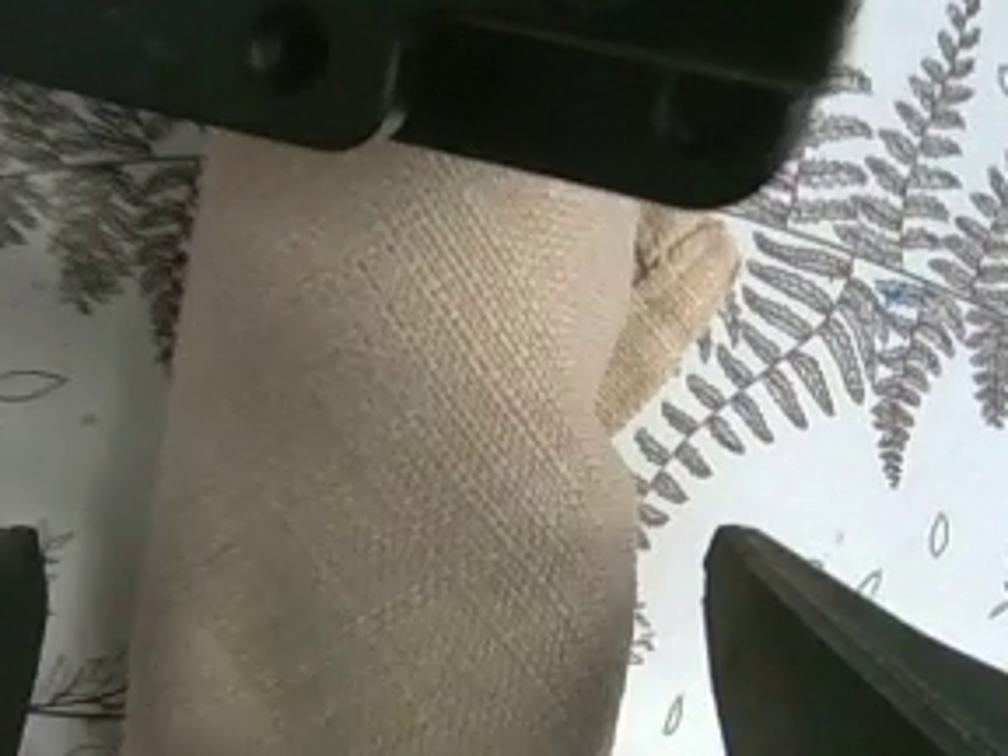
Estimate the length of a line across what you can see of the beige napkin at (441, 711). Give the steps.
Physical span ≈ 5.5 cm
Edges: (135, 661), (608, 739)
Span in the image = √((608 − 135)² + (739 − 661)²) = 479 px
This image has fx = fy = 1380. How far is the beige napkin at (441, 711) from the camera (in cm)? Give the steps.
Depth = focal length × physical span ÷ span in the image = 1380 × 5.5 ÷ 479 = 15.8 cm
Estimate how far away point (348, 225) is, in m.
0.14
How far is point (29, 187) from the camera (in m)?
0.15
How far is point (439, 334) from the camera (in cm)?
14.5
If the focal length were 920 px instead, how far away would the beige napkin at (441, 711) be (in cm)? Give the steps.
Depth = focal length × physical span ÷ span in the image = 920 × 5.5 ÷ 479 = 10.6 cm
